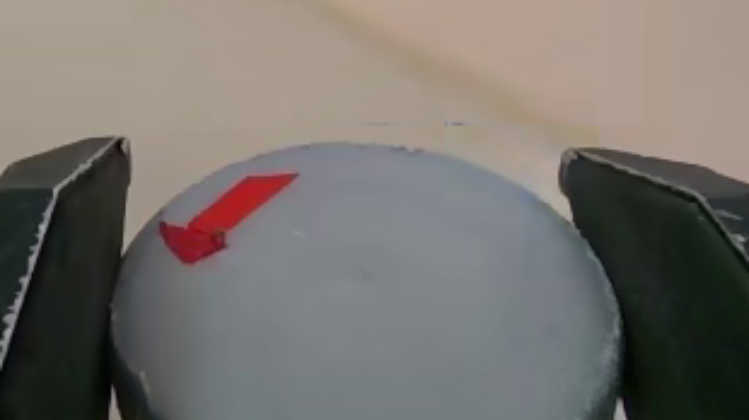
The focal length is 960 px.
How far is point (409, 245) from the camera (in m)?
0.090
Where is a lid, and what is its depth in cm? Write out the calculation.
Location: (363, 343)
Edge pixels: (114, 357), (619, 357)
Size in pixels = 619 - 114 = 505 px
Real size ≈ 4.3 cm
Depth = focal length * real size / size in pixels = 960 * 4.3 / 505 = 8.2 cm
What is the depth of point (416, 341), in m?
0.080
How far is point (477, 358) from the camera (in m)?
0.079
